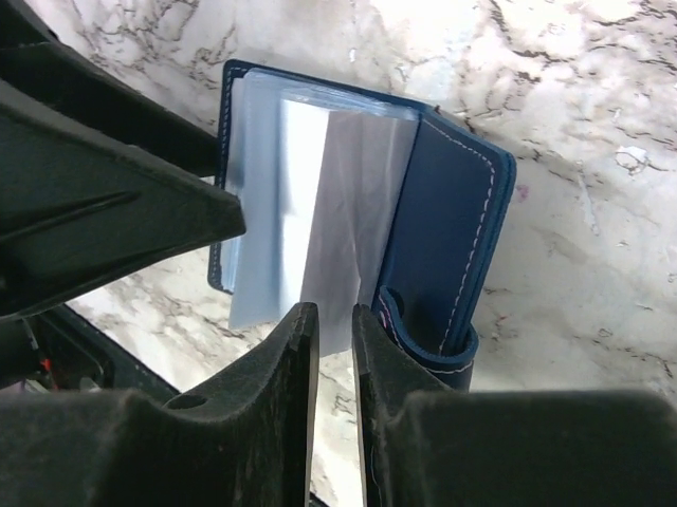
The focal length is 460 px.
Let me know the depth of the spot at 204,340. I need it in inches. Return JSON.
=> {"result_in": 10.4}
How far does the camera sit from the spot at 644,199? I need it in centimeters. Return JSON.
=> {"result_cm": 13.1}
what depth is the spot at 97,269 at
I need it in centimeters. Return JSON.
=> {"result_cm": 14.5}
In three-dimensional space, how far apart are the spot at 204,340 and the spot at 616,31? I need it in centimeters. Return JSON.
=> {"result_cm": 23.6}
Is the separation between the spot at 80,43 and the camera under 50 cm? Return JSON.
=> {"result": true}
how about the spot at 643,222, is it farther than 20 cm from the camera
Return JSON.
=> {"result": false}
